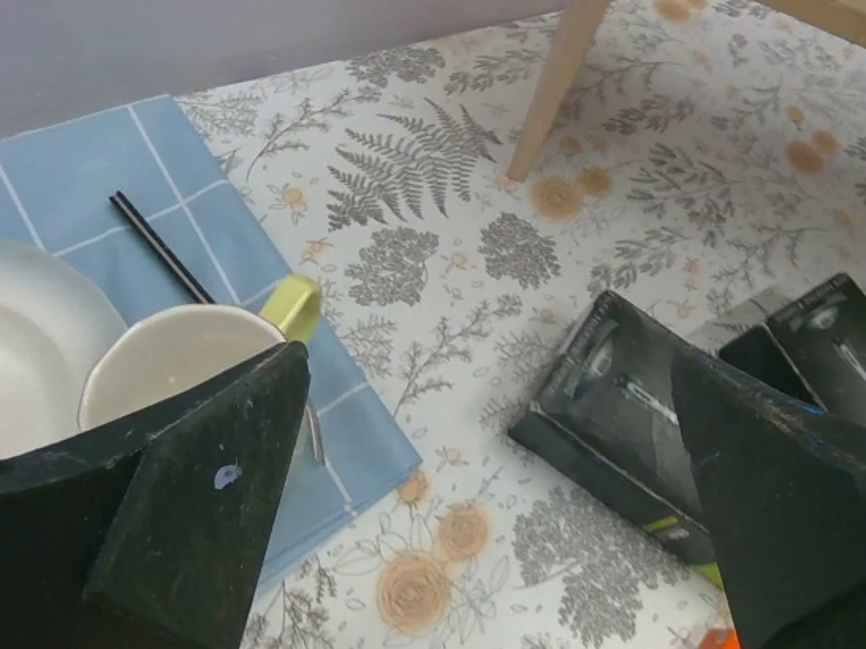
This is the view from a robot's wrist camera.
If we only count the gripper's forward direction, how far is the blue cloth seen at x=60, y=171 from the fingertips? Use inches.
8.6in

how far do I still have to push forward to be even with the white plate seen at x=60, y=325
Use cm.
10.5cm

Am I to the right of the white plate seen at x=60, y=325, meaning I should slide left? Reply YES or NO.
YES

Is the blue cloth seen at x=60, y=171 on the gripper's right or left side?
left

